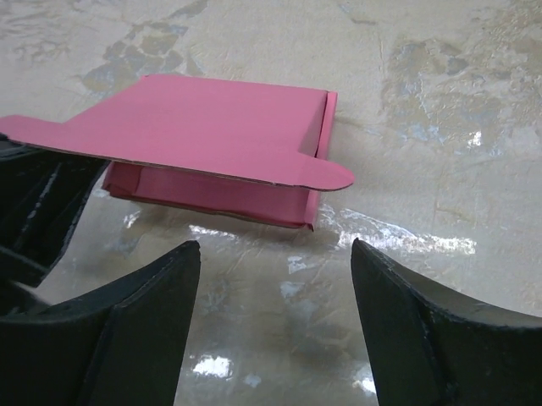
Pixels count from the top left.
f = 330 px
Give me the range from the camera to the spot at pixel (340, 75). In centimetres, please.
About 22.5 cm from the camera.

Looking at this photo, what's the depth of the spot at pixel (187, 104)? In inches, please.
Roughly 6.7 in from the viewpoint.

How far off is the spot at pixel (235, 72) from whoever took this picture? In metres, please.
Estimated at 0.238 m.

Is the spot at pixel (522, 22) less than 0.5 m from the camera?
Yes.

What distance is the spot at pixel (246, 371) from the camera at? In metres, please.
0.188 m, roughly.

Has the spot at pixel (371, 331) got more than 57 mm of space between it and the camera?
Yes.

